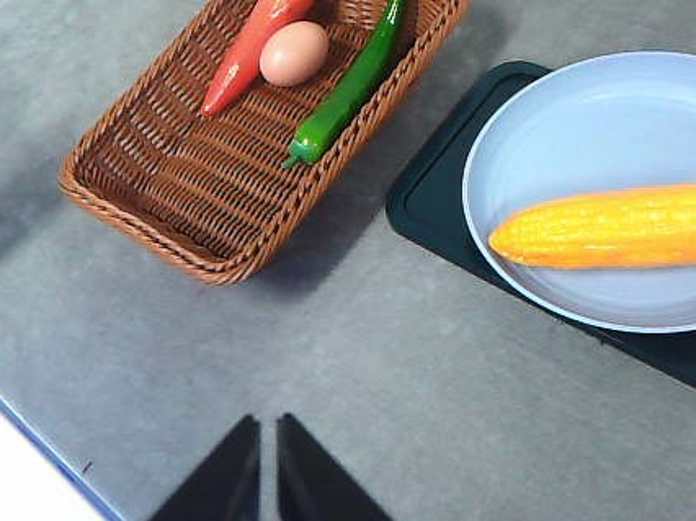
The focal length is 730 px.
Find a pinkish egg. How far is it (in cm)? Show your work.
Location: (296, 53)
Opposite edges: (262, 53), (327, 53)
Span in pixels = 327 − 262 = 65 px
Real span ≈ 5.0 cm
Distance from the camera = focal length × real span / span in pixels = 730 × 5.0 / 65 = 56.2 cm
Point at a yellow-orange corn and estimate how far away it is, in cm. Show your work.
Location: (626, 227)
Opposite edges: (622, 191), (627, 267)
Span in pixels = √((627 − 622)² + (267 − 191)²) = 76 px
Real span ≈ 4.3 cm
Distance from the camera = focal length × real span / span in pixels = 730 × 4.3 / 76 = 41.3 cm
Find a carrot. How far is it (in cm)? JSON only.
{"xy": [255, 28], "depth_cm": 56.6}
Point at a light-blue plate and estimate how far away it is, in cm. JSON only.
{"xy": [579, 115], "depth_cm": 48.6}
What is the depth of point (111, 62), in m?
0.68
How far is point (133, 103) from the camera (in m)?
0.56
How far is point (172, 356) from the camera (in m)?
0.50
